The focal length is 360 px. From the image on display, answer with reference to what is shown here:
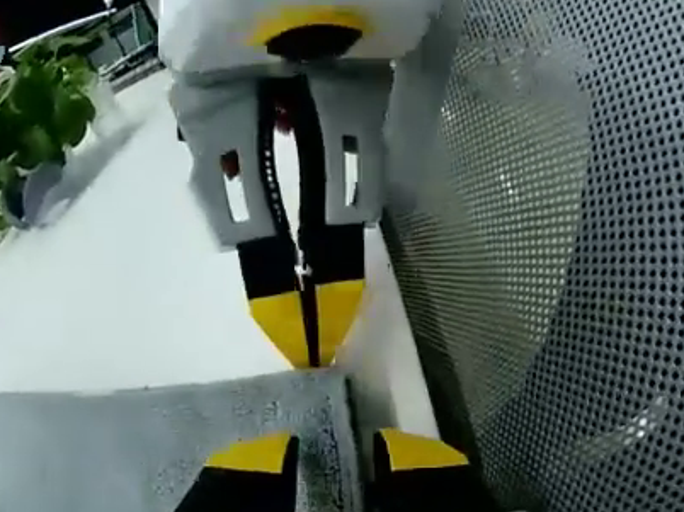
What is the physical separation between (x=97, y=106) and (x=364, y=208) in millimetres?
731

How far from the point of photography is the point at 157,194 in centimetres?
35.6

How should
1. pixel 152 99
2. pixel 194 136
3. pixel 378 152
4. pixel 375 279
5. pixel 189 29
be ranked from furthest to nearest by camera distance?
pixel 152 99
pixel 375 279
pixel 378 152
pixel 194 136
pixel 189 29

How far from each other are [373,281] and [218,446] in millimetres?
120

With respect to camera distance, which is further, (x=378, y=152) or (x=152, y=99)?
(x=152, y=99)

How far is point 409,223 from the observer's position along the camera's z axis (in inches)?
9.18

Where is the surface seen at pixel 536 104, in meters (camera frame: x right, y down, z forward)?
(0.081, -0.064, 0.126)

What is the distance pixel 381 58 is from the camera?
99 millimetres

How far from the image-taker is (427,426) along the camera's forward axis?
0.452ft

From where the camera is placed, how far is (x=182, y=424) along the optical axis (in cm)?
14.0

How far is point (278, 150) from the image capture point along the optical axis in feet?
1.15

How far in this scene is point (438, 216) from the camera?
20.4 cm

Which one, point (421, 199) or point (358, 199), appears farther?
point (421, 199)

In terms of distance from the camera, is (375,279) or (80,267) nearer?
(375,279)

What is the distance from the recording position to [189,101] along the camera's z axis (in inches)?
4.18

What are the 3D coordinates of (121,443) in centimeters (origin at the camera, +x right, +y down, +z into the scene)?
(-11.3, 9.3, 13.9)

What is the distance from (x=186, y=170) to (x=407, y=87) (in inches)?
10.64

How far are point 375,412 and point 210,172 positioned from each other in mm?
119

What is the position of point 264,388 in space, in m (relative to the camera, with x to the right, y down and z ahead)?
(-0.033, 0.056, 0.143)

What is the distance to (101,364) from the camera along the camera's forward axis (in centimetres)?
20.2

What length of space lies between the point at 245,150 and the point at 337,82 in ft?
0.14

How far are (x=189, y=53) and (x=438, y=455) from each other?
125mm

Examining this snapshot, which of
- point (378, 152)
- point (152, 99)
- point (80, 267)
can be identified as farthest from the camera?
point (152, 99)
